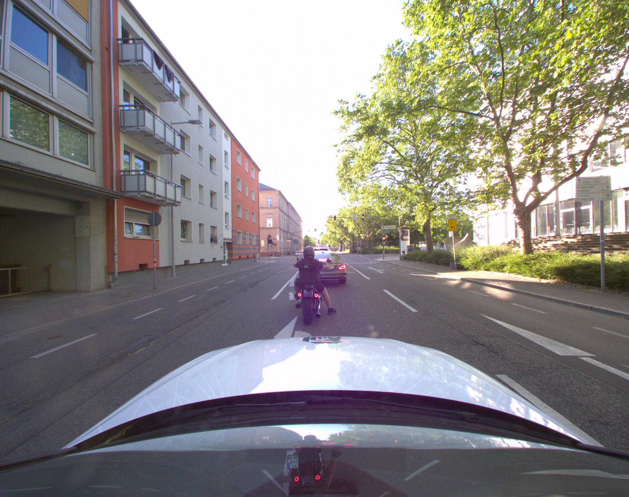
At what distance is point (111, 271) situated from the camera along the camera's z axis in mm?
9508

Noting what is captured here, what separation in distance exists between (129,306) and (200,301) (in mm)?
1942

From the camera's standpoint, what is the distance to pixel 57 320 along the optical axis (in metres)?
5.72

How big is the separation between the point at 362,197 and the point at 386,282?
15028 mm

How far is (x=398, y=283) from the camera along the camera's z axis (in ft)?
33.1

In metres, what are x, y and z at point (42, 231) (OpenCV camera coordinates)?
(-10.64, -0.59, 9.07)

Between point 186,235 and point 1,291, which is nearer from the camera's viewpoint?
point 1,291

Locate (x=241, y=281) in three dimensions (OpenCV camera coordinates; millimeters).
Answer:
(-3860, 1710, 11755)

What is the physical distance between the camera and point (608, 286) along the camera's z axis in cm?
731

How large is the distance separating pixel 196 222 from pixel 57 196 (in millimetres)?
8185

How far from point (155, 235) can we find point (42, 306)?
6.04m

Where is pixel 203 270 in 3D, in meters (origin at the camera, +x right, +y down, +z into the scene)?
(-8.40, 1.70, 17.12)

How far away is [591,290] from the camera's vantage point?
7.39m

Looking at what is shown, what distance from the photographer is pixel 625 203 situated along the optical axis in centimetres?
1706

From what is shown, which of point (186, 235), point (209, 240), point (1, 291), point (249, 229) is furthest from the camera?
point (249, 229)

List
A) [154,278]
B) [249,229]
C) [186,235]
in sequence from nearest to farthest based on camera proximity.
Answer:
[154,278] < [186,235] < [249,229]

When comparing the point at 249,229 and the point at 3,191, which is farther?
the point at 249,229

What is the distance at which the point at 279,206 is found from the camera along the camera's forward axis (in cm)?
5091

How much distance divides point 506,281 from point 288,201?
53.6 metres

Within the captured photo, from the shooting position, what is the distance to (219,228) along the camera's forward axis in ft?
63.6

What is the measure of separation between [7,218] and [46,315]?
21.5 feet

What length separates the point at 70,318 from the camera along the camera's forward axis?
5836mm

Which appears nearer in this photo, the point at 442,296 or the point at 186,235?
the point at 442,296
